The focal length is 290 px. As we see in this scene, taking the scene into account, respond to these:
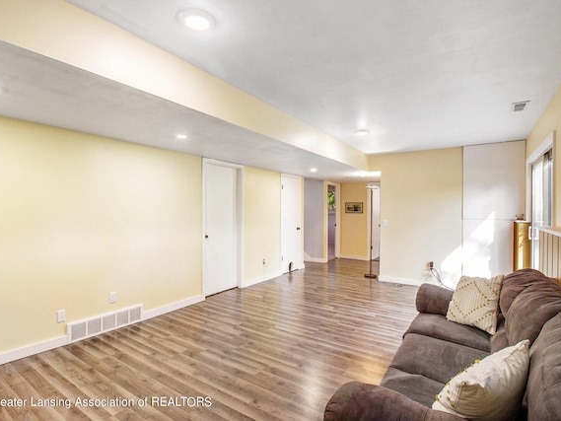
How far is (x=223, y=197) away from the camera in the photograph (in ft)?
16.4

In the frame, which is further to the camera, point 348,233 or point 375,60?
point 348,233

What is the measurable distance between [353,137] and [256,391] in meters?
3.58

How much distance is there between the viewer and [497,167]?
4.84m

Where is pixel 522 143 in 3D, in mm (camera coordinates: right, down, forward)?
(3752, -1044, 4672)

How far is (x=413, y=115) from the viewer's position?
3.39 m

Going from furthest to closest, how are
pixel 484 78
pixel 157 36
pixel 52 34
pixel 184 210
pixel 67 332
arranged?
pixel 184 210
pixel 67 332
pixel 484 78
pixel 157 36
pixel 52 34

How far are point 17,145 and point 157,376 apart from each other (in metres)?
2.45

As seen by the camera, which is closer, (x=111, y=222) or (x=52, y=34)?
(x=52, y=34)

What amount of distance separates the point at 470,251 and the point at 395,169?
6.27ft

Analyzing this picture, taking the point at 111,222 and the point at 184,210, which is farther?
the point at 184,210

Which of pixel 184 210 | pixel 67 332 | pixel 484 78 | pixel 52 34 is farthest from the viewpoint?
pixel 184 210

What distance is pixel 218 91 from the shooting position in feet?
8.06

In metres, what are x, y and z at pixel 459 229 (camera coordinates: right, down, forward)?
(3.08, 0.32, 5.14)

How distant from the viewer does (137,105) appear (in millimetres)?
2177

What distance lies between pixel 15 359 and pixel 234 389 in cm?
211

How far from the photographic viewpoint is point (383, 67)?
2.24 metres

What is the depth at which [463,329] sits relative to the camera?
227 centimetres

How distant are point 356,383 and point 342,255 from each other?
7.33 m

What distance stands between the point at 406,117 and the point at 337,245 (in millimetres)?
5503

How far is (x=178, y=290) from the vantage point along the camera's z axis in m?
4.14

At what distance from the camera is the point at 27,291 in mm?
2694

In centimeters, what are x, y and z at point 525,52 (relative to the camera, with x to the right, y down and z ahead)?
(169, -109, 207)
